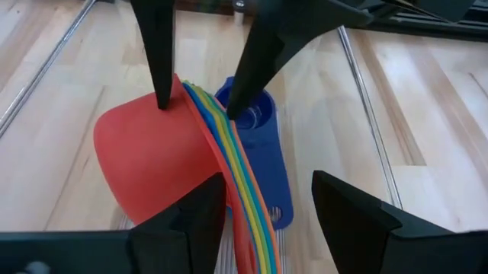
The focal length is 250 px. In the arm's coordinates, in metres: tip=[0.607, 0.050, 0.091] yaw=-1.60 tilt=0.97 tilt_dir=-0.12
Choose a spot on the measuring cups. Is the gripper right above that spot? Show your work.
Measuring cups: at (152, 160)
Going straight down, the gripper lands at: (246, 233)
Offset right in the picture ≈ -0.054 m
Offset up in the picture ≈ 0.012 m
Picture right, in the arm's axes = (cos(yaw), sin(yaw)) = (cos(-1.60), sin(-1.60)) = (-0.029, -1.000)
Picture up, in the arm's axes = (-sin(yaw), cos(yaw)) = (1.000, -0.029)
Move = offset right × picture right + offset up × picture up = -0.054 × (-0.029, -1.000) + 0.012 × (1.000, -0.029) = (0.014, 0.054) m
Target = tip + move = (0.607, 0.050) + (0.014, 0.054) = (0.621, 0.104) m
Distance to move = √(0.014² + 0.054²) = 0.056 m
Lined up (within 0.02 m)? 0.056 ≥ 0.02, so no
